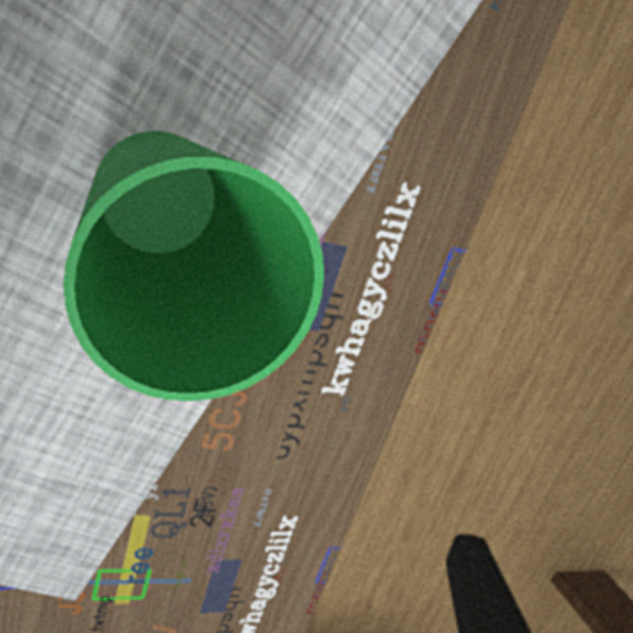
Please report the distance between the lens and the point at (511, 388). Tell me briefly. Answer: It's 1573 mm away.
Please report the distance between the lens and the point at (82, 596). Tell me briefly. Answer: It's 363 mm away.
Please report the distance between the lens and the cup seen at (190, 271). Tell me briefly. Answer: It's 272 mm away.
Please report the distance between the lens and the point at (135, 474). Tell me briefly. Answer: It's 339 mm away.
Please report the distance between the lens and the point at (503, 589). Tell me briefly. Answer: It's 112 mm away.
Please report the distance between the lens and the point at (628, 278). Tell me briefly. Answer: It's 1541 mm away.
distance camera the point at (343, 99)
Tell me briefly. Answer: It's 292 mm away.
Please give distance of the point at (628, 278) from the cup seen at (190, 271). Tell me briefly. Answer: It's about 1487 mm.
